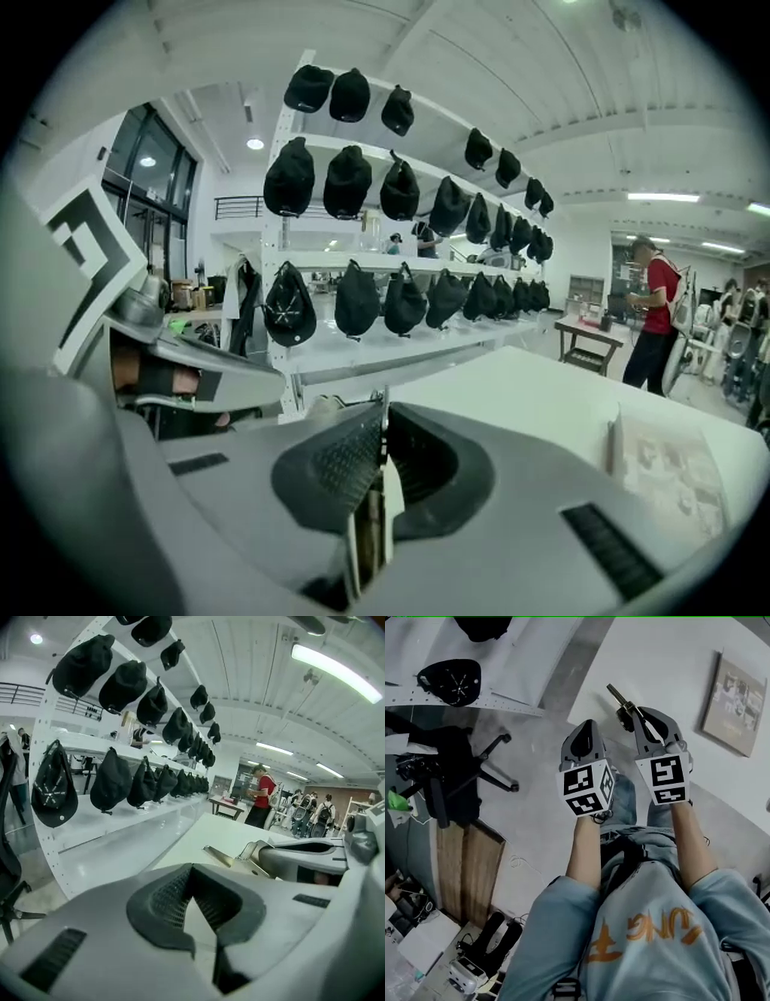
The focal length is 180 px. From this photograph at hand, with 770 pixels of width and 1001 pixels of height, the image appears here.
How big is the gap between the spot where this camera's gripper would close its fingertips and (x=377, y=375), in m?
1.368

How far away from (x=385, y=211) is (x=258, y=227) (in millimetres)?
6007

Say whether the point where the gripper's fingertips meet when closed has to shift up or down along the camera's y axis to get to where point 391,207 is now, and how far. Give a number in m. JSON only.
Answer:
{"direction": "up", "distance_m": 0.438}

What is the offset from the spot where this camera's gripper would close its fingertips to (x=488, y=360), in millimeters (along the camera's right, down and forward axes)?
(257, 67, 303)

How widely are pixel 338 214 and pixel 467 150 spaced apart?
80.2 centimetres

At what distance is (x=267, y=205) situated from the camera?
17.20 inches

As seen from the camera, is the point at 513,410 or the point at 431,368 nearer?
the point at 513,410

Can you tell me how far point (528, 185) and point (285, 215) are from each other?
1.652 m

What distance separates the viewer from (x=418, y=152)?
1010mm

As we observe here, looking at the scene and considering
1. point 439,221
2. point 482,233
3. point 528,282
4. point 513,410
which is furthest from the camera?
point 528,282

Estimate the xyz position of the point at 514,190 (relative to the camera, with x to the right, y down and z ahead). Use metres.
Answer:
(1.185, -1.142, 1.315)

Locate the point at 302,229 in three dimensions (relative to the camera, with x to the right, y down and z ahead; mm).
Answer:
(-2736, -2644, 5191)

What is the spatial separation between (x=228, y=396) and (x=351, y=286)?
0.476 meters

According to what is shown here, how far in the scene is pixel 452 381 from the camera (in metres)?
0.332

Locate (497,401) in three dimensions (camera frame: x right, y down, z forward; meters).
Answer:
(0.184, 0.151, 0.262)

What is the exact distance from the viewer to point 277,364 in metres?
0.548

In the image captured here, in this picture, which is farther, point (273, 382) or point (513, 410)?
point (513, 410)

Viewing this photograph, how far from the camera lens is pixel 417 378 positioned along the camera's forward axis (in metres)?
1.382

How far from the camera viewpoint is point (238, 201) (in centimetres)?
411.1

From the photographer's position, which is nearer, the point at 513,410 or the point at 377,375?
the point at 513,410

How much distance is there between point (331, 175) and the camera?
467mm

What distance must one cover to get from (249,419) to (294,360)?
0.953 metres

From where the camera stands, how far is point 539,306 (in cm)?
123.4

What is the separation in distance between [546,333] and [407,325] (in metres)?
3.808

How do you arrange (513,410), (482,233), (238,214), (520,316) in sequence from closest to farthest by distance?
(513,410) < (482,233) < (520,316) < (238,214)

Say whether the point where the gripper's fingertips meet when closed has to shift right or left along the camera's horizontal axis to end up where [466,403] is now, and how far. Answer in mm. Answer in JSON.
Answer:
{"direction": "right", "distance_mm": 134}

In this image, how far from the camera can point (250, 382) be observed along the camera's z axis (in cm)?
9.7
